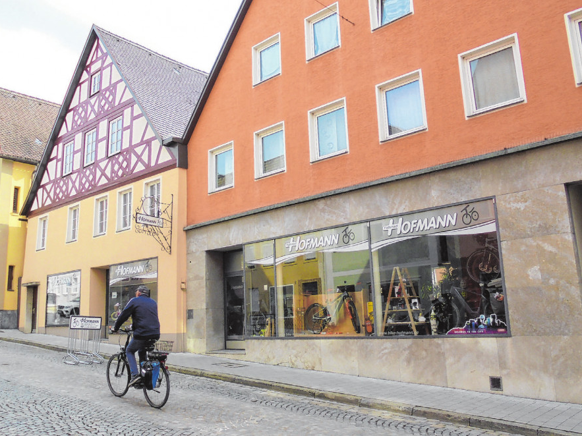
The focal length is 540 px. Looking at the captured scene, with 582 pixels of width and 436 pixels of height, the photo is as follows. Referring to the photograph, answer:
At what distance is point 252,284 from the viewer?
569 inches

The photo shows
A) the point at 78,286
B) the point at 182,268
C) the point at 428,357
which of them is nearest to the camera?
the point at 428,357

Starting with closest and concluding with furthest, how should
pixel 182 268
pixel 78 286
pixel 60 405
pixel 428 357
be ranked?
pixel 60 405 < pixel 428 357 < pixel 182 268 < pixel 78 286

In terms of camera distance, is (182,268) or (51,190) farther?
(51,190)

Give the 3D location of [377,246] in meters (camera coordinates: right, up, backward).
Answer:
(1.84, -0.61, -11.55)

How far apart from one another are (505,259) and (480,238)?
2.02ft

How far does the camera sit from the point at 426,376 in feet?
33.8

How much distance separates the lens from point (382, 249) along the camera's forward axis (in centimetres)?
1146

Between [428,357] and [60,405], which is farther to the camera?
[428,357]

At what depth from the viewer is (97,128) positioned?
20858 millimetres

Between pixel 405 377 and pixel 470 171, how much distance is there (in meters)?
4.18

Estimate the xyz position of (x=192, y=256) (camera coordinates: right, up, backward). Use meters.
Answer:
(-2.98, -1.17, -16.19)

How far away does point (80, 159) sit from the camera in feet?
71.1

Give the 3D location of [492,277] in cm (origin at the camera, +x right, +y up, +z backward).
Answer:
(361, -107, -981)

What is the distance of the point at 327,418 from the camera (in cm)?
785

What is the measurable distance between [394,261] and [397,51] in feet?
15.3

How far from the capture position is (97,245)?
19.6m

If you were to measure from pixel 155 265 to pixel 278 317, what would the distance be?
5.25 metres

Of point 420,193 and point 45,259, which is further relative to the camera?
point 45,259

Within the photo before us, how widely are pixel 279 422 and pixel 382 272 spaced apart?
15.9ft

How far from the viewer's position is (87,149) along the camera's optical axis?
2132 cm

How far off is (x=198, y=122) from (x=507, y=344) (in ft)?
37.4

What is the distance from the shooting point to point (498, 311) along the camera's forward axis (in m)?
9.67
